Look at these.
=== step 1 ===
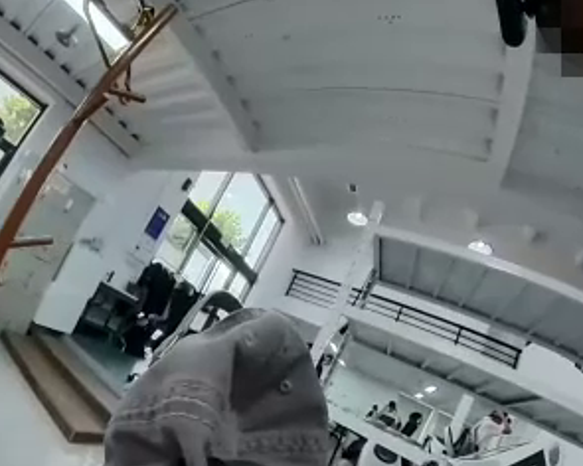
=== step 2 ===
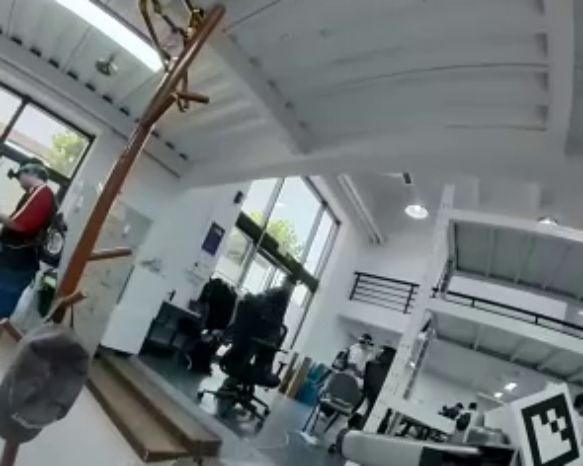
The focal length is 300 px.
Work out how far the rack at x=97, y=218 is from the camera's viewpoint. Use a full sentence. The distance between the lens and the rack at x=97, y=218 is 48 cm.
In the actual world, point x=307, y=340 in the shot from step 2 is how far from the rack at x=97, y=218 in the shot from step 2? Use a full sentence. The direct distance between point x=307, y=340 in the shot from step 2 and the rack at x=97, y=218 in the shot from step 2 works out to 692 cm.
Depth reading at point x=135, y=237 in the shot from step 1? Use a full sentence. Point x=135, y=237 in the shot from step 1 lies at roughly 398 cm from the camera.
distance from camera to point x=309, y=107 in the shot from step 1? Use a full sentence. The range from the camera to point x=309, y=107 in the shot from step 1 is 245 cm.
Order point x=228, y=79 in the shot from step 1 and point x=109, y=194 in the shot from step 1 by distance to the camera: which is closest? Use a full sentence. Of point x=228, y=79 in the shot from step 1 and point x=109, y=194 in the shot from step 1, the camera is closer to point x=228, y=79 in the shot from step 1.
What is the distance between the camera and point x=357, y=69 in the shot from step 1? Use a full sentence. Judging by eye, point x=357, y=69 in the shot from step 1 is 202 cm from the camera.
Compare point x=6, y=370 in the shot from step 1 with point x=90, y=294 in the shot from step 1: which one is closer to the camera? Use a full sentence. Comparing point x=6, y=370 in the shot from step 1 with point x=90, y=294 in the shot from step 1, the nearer to the camera is point x=6, y=370 in the shot from step 1.
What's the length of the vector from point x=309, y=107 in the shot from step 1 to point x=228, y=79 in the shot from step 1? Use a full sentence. The 3D distance between point x=309, y=107 in the shot from step 1 and point x=228, y=79 in the shot from step 1 comes to 68 cm.
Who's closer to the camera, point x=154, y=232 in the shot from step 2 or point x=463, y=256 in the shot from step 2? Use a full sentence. Between point x=463, y=256 in the shot from step 2 and point x=154, y=232 in the shot from step 2, the nearer to the camera turns out to be point x=463, y=256 in the shot from step 2.
